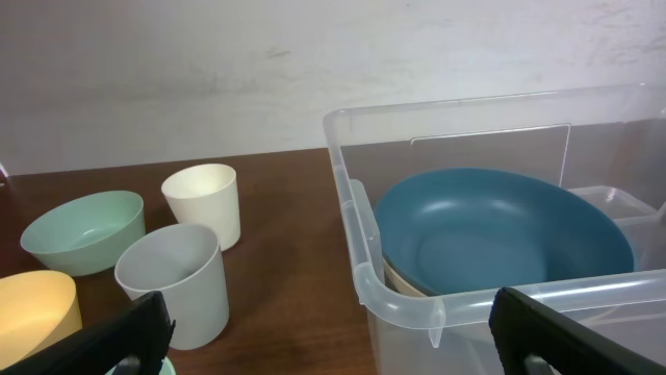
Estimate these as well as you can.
Input: Suppose the left side of the image were blacked out. Would the part of the yellow bowl at 40,314 be hidden?
(A) yes
(B) no
Output: (A) yes
Input: Because of the yellow bowl at 40,314, which side of the frame is the safe lane, right or left?
(A) left
(B) right
Output: (B) right
